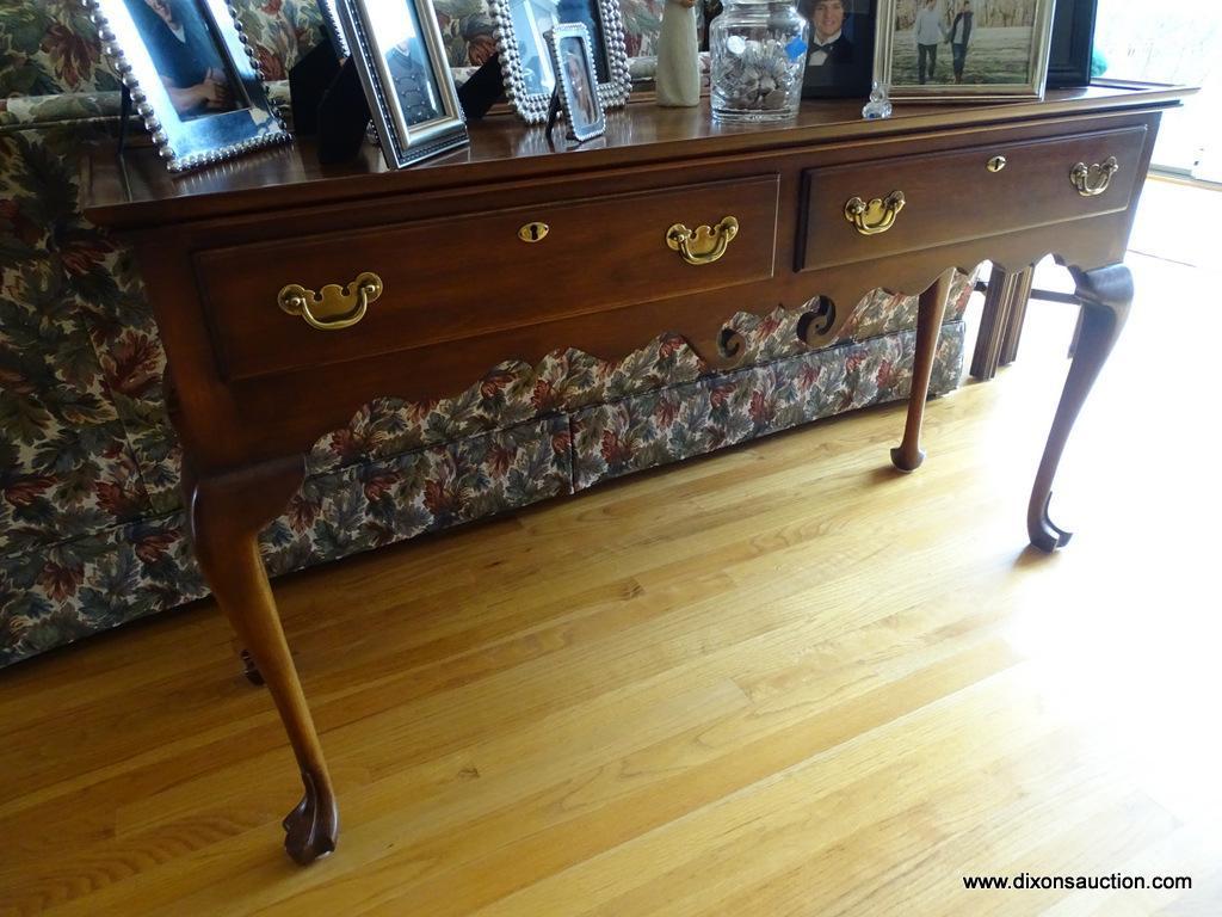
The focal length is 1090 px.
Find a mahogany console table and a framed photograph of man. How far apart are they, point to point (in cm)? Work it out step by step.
Mahogany console table: pixel (581, 277), depth ~ 124.7 cm
Framed photograph of man: pixel (575, 81), depth ~ 128.1 cm
Offset across the image ~ 23.7 cm
Depth offset = 128.1 - 124.7 = 3.4 cm
Straight-line distance = sqrt(offset across the image**2 + depth offset**2) = sqrt(23.7**2 + 3.4**2) = 23.9 cm
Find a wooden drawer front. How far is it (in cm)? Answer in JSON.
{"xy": [479, 272], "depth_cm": 118.9}
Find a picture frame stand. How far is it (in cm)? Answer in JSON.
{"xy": [343, 116], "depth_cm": 116.0}
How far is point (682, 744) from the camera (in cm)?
155.4
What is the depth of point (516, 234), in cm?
119.0
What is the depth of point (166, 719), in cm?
162.3
